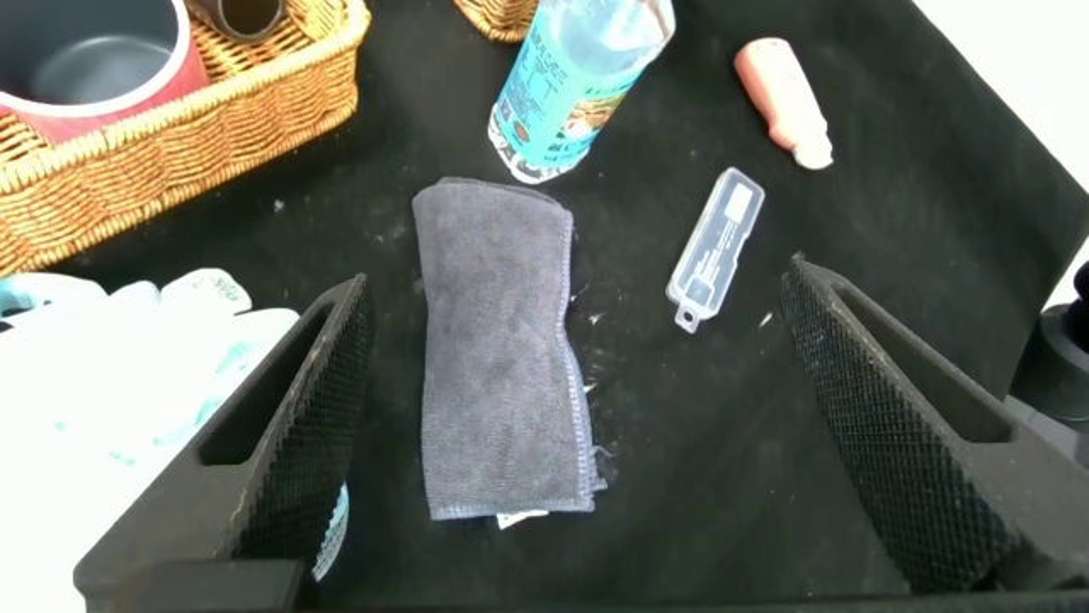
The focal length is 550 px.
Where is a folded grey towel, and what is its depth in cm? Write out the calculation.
Pixel: (502, 349)
Endpoints: (495, 185), (516, 513)
Apparent span = sqrt((516 - 495)**2 + (513 - 185)**2) = 329 px
Real span ~ 17.3 cm
Depth = focal length * real span / apparent span = 550 * 17.3 / 329 = 28.9 cm
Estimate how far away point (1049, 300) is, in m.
0.51
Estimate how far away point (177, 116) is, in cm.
23.4
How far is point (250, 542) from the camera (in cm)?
7.1
